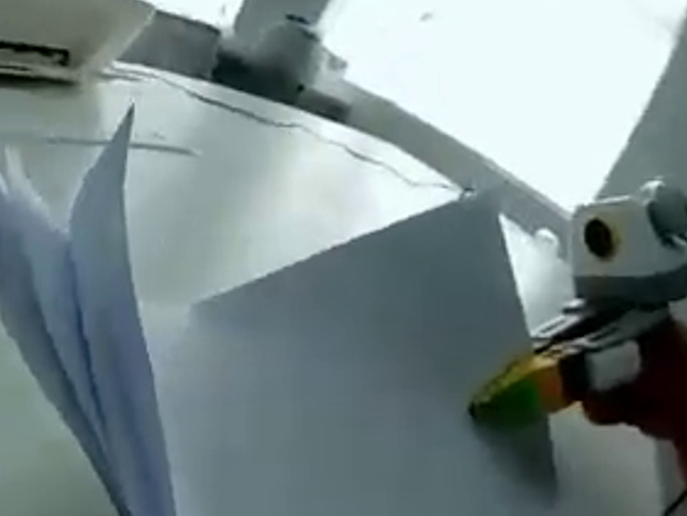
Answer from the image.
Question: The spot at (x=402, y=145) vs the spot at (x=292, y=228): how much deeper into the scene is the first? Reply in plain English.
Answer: It's 221.3cm farther away.

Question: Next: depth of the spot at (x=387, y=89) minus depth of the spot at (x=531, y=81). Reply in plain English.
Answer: The gap is 37.1cm.

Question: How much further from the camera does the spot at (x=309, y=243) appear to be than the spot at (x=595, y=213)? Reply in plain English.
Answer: Close to 12.7cm.

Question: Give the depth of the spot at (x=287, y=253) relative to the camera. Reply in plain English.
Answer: Around 38.3cm.

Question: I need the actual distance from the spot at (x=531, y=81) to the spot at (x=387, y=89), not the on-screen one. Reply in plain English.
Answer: About 77.6cm.

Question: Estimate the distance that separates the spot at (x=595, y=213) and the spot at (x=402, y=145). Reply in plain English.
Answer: Around 242.4cm.

